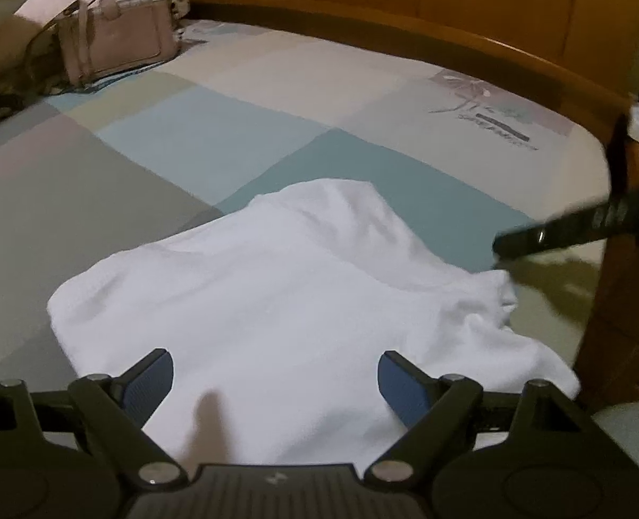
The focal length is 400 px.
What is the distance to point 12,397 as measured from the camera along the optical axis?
0.069m

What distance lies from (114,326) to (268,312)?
92 mm

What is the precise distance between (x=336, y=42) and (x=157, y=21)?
333mm

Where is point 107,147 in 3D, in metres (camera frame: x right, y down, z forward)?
(-0.235, -0.127, 0.388)

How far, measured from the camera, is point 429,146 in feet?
1.293

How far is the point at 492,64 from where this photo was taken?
542 mm

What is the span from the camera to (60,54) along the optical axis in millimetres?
529

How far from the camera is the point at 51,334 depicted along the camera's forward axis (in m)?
0.222

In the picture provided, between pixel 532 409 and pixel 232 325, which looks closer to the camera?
pixel 532 409

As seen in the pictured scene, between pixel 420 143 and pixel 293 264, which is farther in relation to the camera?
pixel 420 143

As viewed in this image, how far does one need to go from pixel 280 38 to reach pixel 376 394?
69.5 cm

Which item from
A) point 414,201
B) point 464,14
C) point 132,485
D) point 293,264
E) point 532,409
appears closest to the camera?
point 132,485

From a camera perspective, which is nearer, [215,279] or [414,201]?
[215,279]

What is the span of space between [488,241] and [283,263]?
0.167 metres

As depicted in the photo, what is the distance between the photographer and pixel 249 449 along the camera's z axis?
175mm

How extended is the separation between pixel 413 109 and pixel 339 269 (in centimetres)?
30.5

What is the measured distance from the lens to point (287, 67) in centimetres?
55.4

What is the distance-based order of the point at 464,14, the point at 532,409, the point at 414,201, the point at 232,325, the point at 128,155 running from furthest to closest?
the point at 464,14 → the point at 128,155 → the point at 414,201 → the point at 232,325 → the point at 532,409

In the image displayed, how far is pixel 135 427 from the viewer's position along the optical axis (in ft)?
0.234

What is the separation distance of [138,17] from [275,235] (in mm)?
550

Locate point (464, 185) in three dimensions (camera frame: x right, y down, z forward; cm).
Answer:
(13.6, -6.9, 35.0)

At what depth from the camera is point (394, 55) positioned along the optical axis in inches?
25.00

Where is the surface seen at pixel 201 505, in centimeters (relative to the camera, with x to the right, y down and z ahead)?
(-1.7, 3.7, 4.9)
